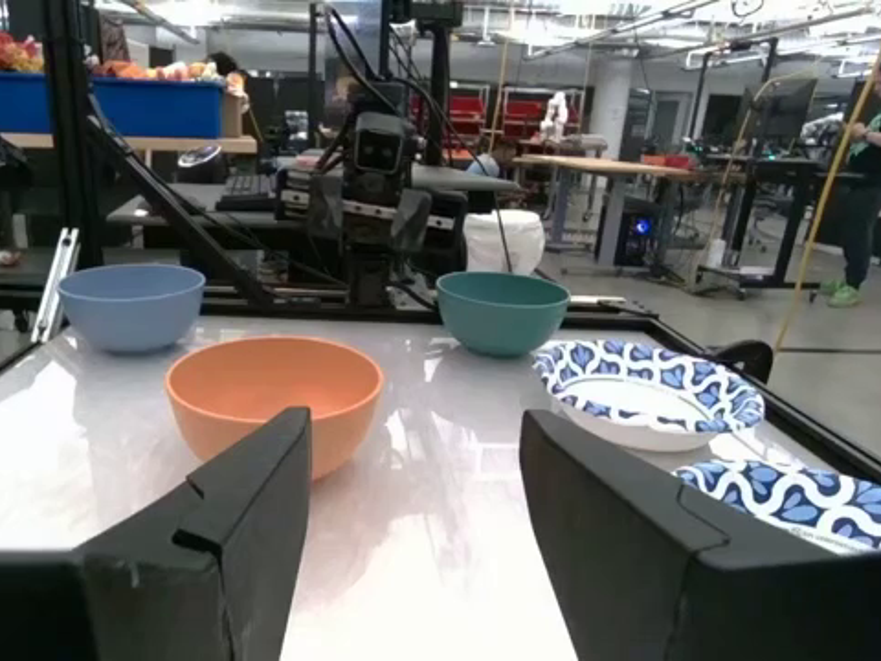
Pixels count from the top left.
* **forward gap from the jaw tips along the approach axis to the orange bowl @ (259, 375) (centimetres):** 37.2
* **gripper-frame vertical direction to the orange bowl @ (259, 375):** down
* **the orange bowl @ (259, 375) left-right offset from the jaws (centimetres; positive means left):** 9.7
